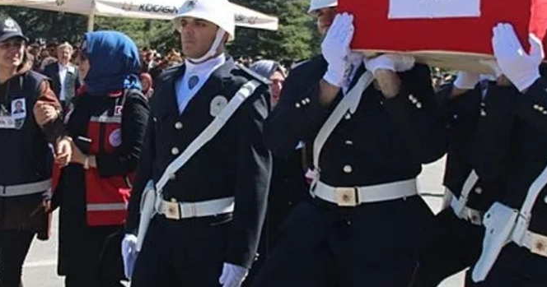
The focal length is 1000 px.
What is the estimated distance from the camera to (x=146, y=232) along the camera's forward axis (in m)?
4.80

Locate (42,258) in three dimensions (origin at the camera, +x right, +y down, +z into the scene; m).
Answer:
(-2.05, 1.02, 8.99)

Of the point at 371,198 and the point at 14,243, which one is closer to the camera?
the point at 371,198

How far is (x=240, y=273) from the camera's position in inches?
177

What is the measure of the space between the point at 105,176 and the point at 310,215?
67.5 inches

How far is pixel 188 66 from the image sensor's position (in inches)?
193

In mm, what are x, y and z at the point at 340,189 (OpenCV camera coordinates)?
(281, 193, 4166)

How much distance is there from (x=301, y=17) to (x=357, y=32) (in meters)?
43.4

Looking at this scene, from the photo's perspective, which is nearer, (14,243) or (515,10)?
(515,10)

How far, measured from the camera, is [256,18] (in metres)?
19.5

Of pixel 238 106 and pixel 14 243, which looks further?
pixel 14 243

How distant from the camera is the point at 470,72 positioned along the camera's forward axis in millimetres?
4313

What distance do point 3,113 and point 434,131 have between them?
2805mm

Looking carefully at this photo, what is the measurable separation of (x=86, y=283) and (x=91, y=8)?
11.5 meters

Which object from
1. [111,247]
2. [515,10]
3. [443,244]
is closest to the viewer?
[515,10]

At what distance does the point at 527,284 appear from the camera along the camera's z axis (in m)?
3.56

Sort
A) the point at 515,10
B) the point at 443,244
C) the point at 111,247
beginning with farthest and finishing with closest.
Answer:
the point at 111,247, the point at 443,244, the point at 515,10

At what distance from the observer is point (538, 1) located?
351 cm

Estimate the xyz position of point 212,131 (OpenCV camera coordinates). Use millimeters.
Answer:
(-281, -54, 4667)

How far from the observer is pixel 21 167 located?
19.0 feet

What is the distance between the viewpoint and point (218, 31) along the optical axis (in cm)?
482

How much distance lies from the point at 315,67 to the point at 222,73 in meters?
0.60

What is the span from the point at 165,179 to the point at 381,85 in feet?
4.05
